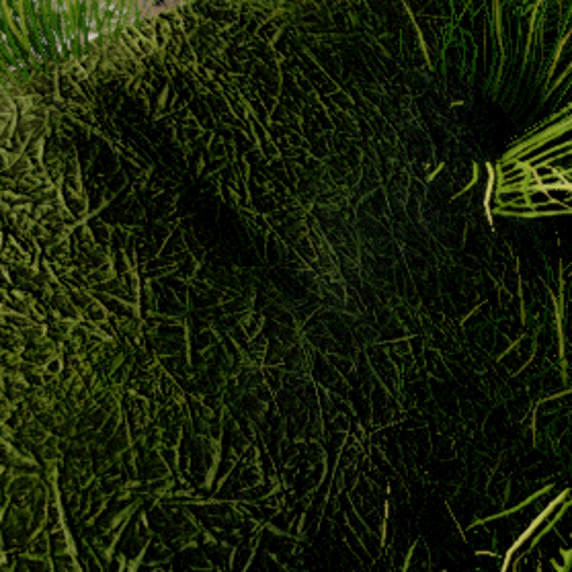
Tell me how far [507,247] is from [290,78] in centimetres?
97

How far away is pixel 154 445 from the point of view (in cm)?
149

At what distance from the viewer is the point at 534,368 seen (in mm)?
2261

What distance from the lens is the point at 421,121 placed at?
2.53m

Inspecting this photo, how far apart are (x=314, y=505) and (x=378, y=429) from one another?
11.7 inches

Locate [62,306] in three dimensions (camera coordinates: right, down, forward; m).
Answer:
(-0.57, 0.05, 1.60)

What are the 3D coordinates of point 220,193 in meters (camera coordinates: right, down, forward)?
(-0.20, -0.26, 1.93)

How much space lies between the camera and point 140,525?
4.55ft

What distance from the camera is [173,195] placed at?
187 centimetres

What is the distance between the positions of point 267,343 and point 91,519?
0.64 m

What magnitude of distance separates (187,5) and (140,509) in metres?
1.67

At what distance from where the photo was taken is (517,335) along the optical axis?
231cm

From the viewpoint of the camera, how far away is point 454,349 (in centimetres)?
211

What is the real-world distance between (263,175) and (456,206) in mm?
776

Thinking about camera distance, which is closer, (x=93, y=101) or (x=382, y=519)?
(x=382, y=519)

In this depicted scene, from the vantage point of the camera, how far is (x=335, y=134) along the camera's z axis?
226 cm

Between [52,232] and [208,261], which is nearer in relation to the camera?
[52,232]

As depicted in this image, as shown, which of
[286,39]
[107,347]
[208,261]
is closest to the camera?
[107,347]

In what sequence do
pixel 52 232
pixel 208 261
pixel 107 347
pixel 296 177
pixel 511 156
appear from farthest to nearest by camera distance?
pixel 511 156 → pixel 296 177 → pixel 208 261 → pixel 52 232 → pixel 107 347

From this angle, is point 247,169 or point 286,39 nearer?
point 247,169

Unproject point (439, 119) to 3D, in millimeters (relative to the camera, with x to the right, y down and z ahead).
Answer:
(542, -598, 2591)

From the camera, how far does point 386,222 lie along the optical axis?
2.19m

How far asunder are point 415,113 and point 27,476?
6.10ft
